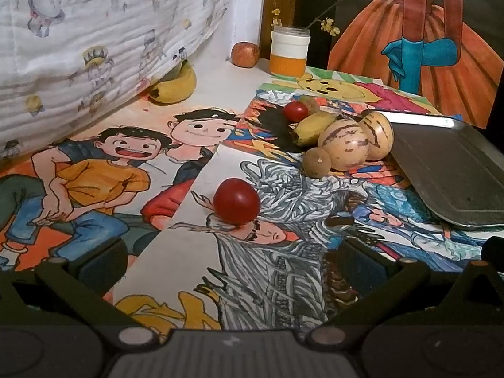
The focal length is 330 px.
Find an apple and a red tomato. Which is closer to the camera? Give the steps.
Apple: at (245, 52), depth ≈ 69.9 cm
Red tomato: at (237, 202), depth ≈ 21.5 cm
Comparison: 21.5 < 69.9
Closer to the camera: red tomato
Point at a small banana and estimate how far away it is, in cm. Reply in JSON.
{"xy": [306, 134], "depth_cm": 34.7}
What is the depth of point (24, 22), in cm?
19.0
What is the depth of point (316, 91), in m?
0.604
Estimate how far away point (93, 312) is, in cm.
6.5
